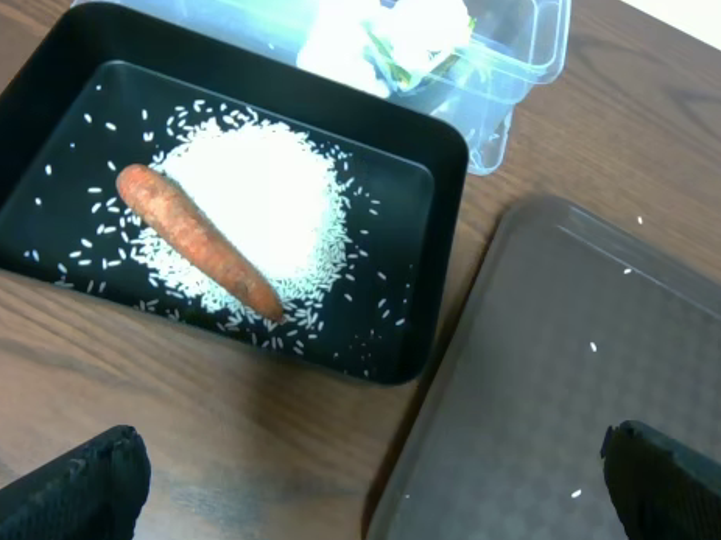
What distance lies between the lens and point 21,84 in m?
0.296

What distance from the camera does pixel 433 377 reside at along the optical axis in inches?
12.39

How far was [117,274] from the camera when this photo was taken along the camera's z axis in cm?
29.9

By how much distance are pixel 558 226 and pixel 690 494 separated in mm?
327

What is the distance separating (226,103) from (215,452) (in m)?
0.236

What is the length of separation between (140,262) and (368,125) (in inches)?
6.94

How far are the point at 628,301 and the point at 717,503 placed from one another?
0.335 m

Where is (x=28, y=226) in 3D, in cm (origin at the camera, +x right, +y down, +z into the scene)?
(-19.6, -2.6, 30.1)

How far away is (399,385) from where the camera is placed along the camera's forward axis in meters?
0.288

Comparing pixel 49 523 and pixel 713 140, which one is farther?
pixel 713 140

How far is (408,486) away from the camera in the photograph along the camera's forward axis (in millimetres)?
284

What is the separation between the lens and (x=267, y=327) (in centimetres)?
30.3

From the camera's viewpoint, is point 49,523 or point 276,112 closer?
point 49,523

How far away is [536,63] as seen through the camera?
0.312 meters

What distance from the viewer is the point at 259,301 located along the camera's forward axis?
297 mm

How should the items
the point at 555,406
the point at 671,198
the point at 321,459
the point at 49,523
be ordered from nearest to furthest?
the point at 49,523 < the point at 321,459 < the point at 555,406 < the point at 671,198

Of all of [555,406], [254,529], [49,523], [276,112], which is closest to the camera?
[49,523]

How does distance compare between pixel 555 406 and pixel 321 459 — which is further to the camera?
pixel 555 406

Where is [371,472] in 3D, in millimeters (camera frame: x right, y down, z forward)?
(6, 115, 286)

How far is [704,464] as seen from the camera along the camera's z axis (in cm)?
7.2

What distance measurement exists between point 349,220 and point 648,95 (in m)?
0.331

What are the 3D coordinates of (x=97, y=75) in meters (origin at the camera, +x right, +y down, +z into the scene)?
(-0.183, -0.135, 0.354)

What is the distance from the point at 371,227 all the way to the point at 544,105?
209 millimetres
